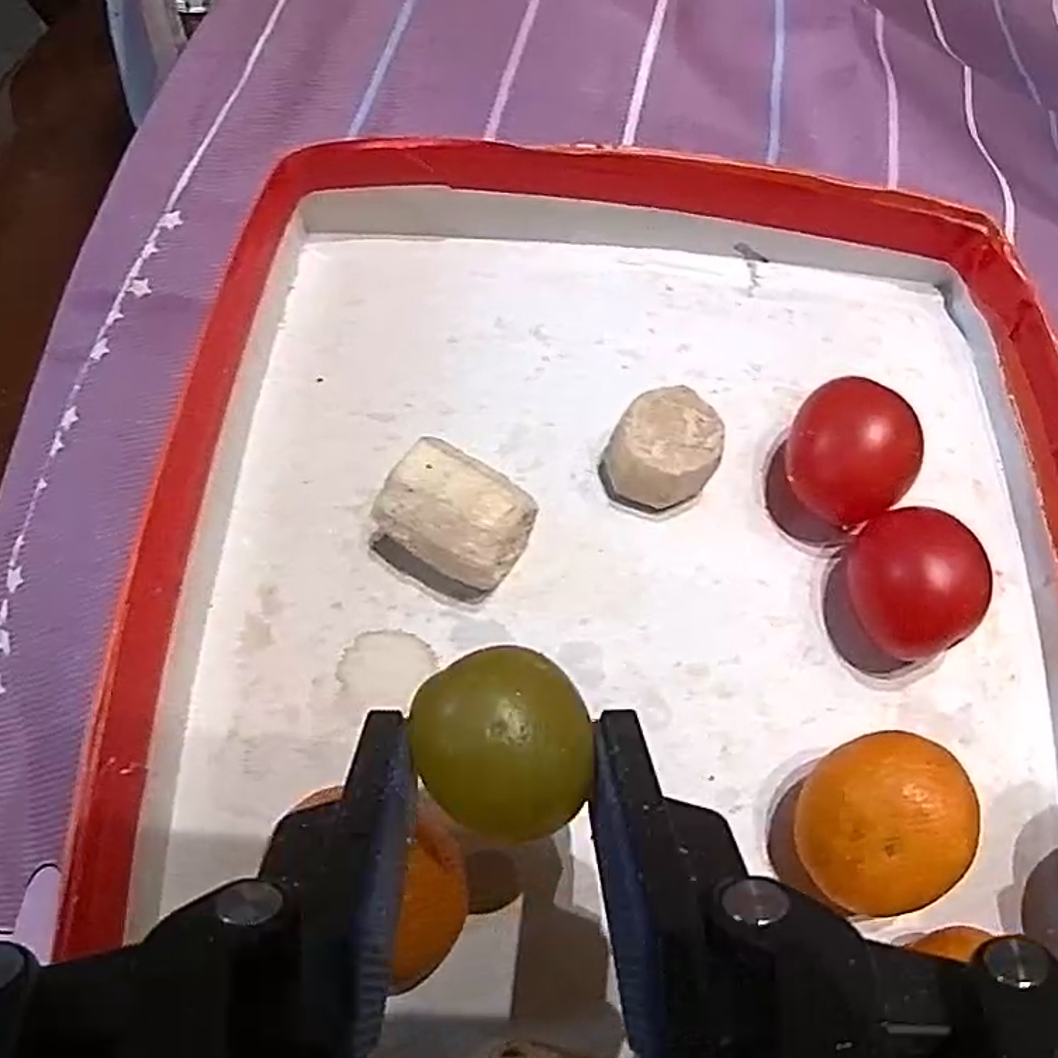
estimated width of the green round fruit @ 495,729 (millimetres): 23
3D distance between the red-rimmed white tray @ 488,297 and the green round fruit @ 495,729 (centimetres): 14.0
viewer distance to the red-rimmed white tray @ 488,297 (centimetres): 22.0
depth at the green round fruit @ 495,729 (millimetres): 108
